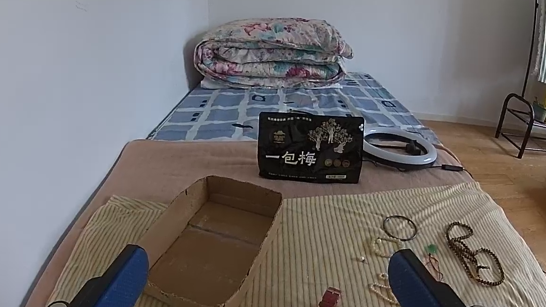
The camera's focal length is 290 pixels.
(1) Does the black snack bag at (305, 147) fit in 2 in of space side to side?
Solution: no
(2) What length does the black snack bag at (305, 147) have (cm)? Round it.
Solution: 23 cm
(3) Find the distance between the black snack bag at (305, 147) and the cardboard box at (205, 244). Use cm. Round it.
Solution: 31 cm
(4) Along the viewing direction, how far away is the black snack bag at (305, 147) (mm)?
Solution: 643 mm
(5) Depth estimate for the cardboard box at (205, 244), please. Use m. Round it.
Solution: 0.48 m
